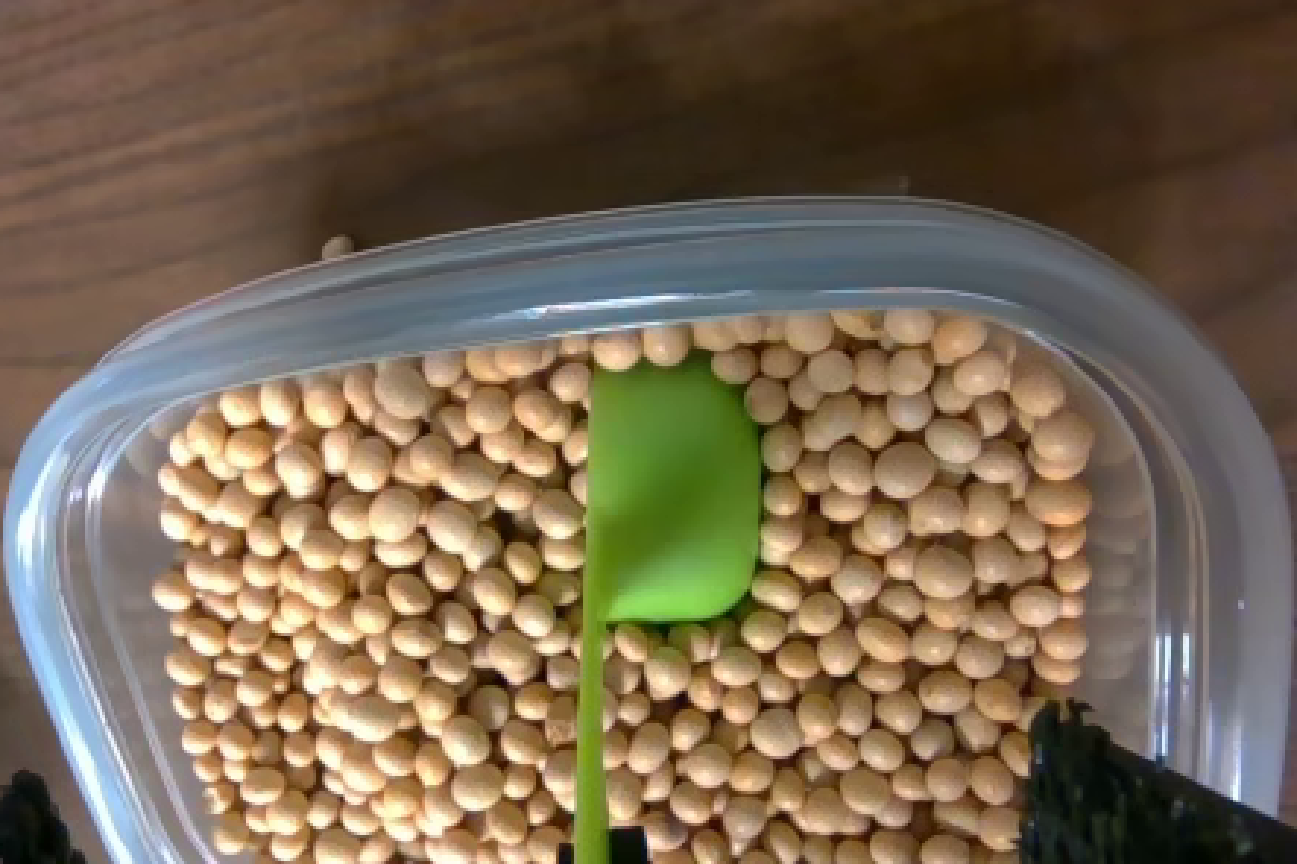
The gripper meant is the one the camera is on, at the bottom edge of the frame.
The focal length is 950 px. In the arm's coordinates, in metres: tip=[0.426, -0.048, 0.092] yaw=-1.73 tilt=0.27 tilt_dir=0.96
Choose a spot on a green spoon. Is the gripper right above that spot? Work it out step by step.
Green spoon: at (671, 557)
Spot straight below the gripper: (600, 631)
Offset right in the image: about 0.011 m
Offset up in the image: about 0.014 m
Image right, in the arm's axes = (cos(yaw), sin(yaw)) = (cos(-1.73), sin(-1.73)) = (-0.159, -0.987)
Image up, in the arm's axes = (-sin(yaw), cos(yaw)) = (0.987, -0.159)
Move = offset right * image right + offset up * image up = 0.011 * (-0.159, -0.987) + 0.014 * (0.987, -0.159) = (0.012, -0.013) m
Target = tip + move = (0.426, -0.048) + (0.012, -0.013) = (0.438, -0.061) m
Distance to move = sqrt(0.012^2 + (-0.013)^2) = 0.018 m
Lined up (within 0.02 m)? 0.018 < 0.02, so yes
